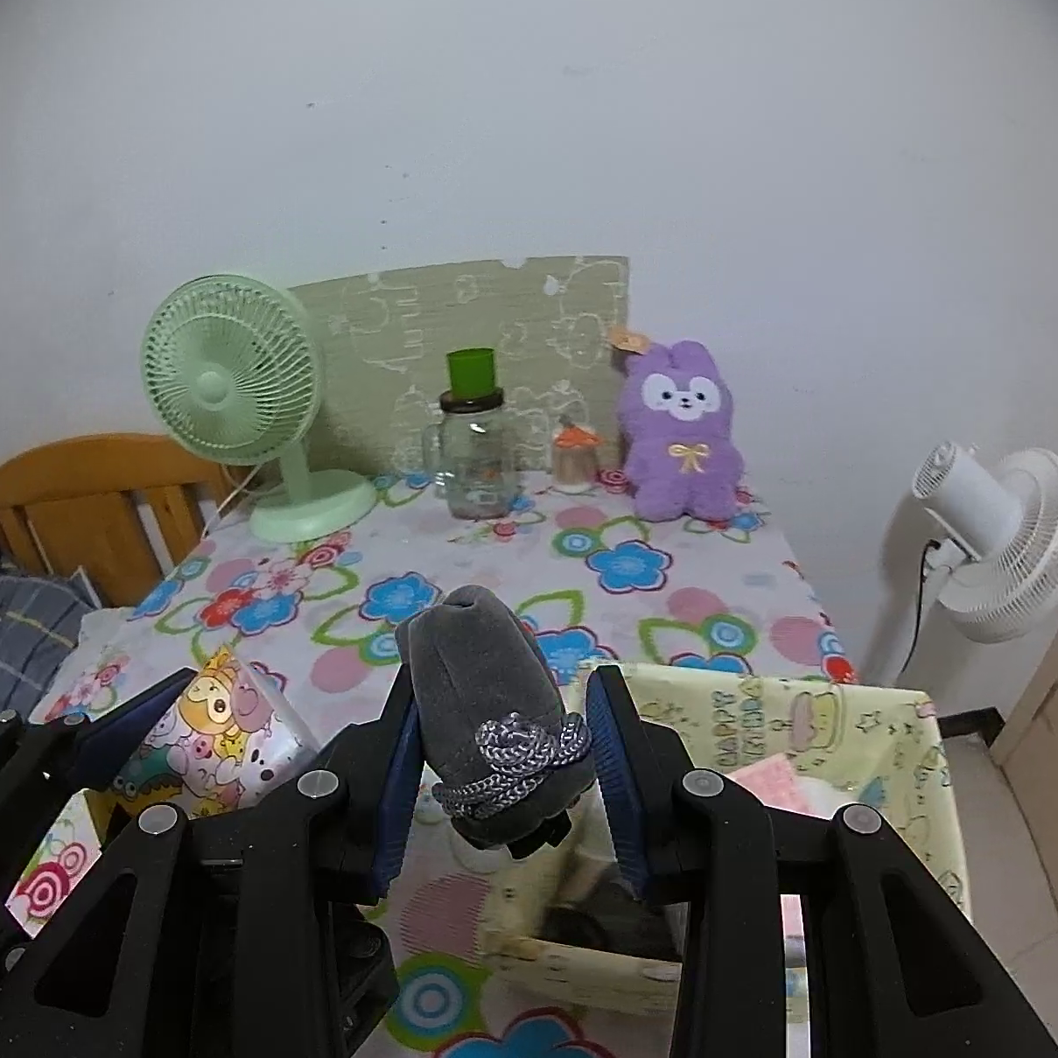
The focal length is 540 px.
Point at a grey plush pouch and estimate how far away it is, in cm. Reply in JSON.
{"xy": [505, 748], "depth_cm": 9.9}
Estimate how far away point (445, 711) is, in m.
0.104
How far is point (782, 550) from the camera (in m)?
0.512
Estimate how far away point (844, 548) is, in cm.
73.5
